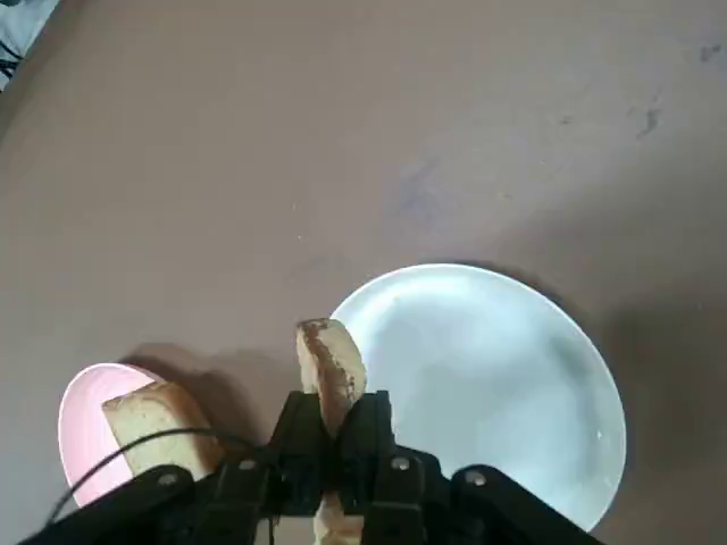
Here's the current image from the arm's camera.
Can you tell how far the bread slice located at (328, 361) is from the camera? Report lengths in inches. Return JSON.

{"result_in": 5.4}

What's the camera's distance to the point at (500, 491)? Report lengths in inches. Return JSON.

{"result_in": 3.7}

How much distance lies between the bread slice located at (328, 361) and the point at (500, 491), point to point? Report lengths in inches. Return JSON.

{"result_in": 2.5}

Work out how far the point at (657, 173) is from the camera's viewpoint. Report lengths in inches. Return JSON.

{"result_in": 8.4}

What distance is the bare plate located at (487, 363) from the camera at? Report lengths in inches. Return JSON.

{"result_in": 10.1}

